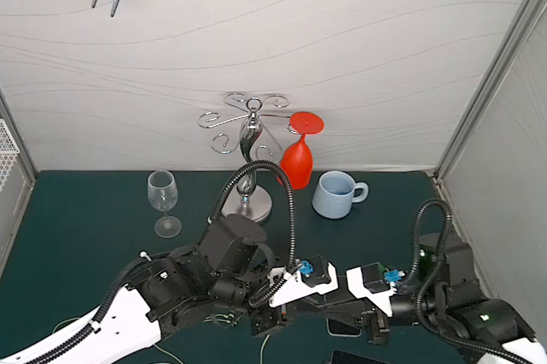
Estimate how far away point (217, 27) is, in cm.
93.3
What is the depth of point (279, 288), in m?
0.535
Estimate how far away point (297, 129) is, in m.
0.922
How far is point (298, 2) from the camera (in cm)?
89.1
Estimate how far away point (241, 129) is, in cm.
96.7
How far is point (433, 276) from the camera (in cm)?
58.6
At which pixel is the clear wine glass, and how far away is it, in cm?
(161, 186), 99.0 cm
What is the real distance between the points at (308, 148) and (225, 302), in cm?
54.0
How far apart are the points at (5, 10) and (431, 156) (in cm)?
114.2
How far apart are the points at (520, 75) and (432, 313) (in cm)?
71.6
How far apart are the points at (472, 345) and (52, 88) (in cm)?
99.8
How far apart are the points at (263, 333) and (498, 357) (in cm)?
27.6
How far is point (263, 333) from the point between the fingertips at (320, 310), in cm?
11.0
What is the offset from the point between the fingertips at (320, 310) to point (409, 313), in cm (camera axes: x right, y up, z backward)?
11.6, 0.5, 3.9
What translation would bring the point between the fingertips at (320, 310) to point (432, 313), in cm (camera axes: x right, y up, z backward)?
13.2, 1.3, 7.5
